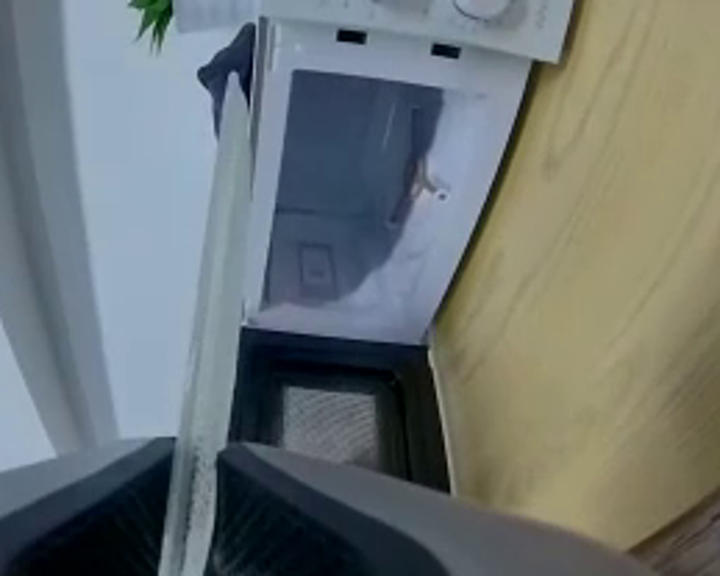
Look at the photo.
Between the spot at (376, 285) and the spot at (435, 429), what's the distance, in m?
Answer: 0.175
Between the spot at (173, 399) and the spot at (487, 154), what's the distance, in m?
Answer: 1.058
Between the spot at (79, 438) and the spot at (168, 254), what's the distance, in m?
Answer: 0.918
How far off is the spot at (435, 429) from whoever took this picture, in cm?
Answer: 48.7
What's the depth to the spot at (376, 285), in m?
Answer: 0.489
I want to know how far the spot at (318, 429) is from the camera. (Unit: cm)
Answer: 47.0
